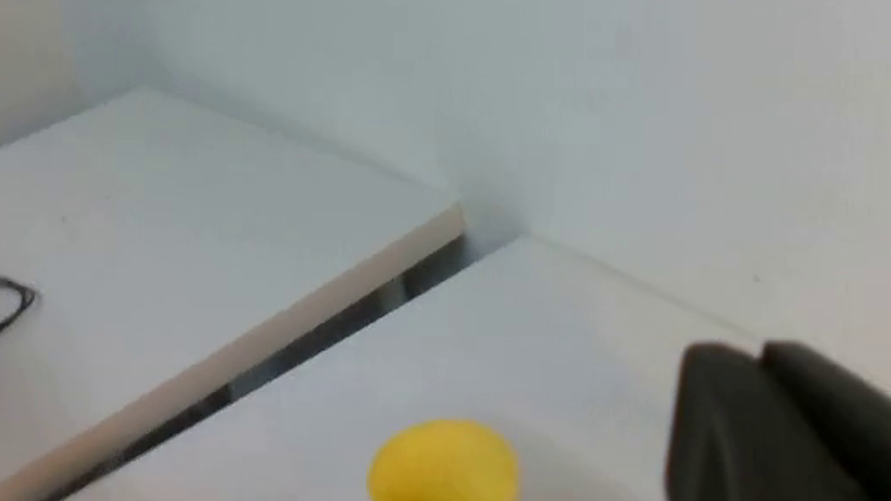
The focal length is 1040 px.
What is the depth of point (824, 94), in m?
0.599
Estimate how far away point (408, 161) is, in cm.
99.2
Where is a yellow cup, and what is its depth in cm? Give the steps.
Location: (444, 474)
Opposite edges: (368, 475), (518, 475)
Span in pixels = 518 − 368 = 150 px
True span ≈ 7.9 cm
Depth = focal length × true span ÷ span in pixels = 1040 × 7.9 ÷ 150 = 54.8 cm
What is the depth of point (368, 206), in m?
1.007
